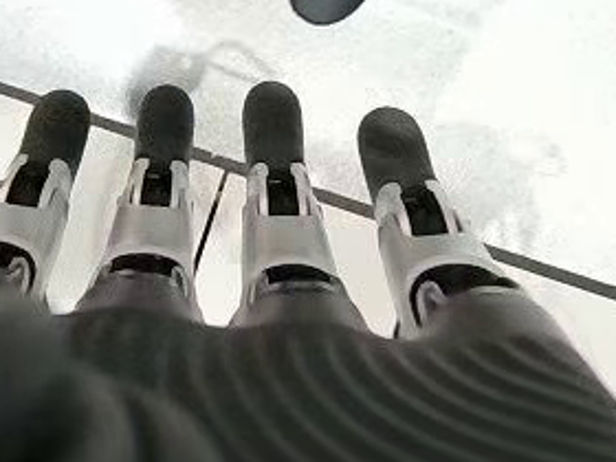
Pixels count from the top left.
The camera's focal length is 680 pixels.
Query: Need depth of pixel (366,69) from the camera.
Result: approximately 0.568 m
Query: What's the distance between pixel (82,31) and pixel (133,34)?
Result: approximately 0.045 m
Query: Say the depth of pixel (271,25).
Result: approximately 0.550 m
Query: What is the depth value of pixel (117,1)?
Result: approximately 0.537 m
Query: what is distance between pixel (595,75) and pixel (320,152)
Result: approximately 0.217 m
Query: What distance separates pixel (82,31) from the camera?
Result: approximately 0.543 m
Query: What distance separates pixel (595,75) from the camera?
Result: approximately 0.583 m
